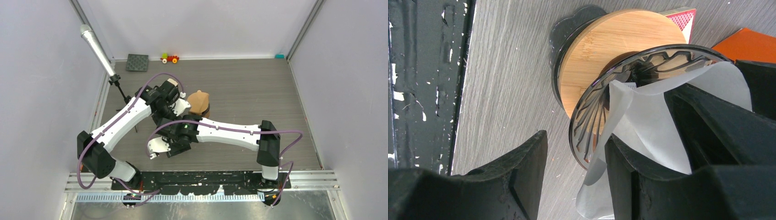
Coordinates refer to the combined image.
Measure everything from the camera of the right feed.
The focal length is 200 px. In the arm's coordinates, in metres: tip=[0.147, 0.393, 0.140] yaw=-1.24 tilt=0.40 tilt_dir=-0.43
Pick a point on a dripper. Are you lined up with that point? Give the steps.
Dripper: pixel (593, 110)
Spot straight below the gripper: (574, 134)
Error right in the image ≈ 0.016 m
Error up in the image ≈ 0.016 m
Image right, in the arm's axes = (cos(yaw), sin(yaw)) = (cos(-1.24), sin(-1.24)) = (0.325, -0.946)
Image up, in the arm's axes = (-sin(yaw), cos(yaw)) = (0.946, 0.325)
Move = error right × image right + error up × image up = 0.016 × (0.325, -0.946) + 0.016 × (0.946, 0.325) = (0.020, -0.010) m
Goal = tip + move = (0.147, 0.393) + (0.020, -0.010) = (0.167, 0.383) m
Length of the move = √(0.020² + (-0.010)²) = 0.022 m
Lined up (within 0.02 m)? 0.022 ≥ 0.02, so no
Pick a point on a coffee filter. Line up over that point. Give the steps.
Coffee filter: pixel (649, 124)
Spot straight below the gripper: (574, 134)
Error right in the image ≈ 0.042 m
Error up in the image ≈ 0.020 m
Image right, in the arm's axes = (cos(yaw), sin(yaw)) = (cos(-1.24), sin(-1.24)) = (0.325, -0.946)
Image up, in the arm's axes = (-sin(yaw), cos(yaw)) = (0.946, 0.325)
Move = error right × image right + error up × image up = 0.042 × (0.325, -0.946) + 0.020 × (0.946, 0.325) = (0.033, -0.033) m
Goal = tip + move = (0.147, 0.393) + (0.033, -0.033) = (0.180, 0.360) m
Length of the move = √(0.033² + (-0.033)²) = 0.047 m
Lined up already (within 0.02 m)? 0.047 ≥ 0.02, so no
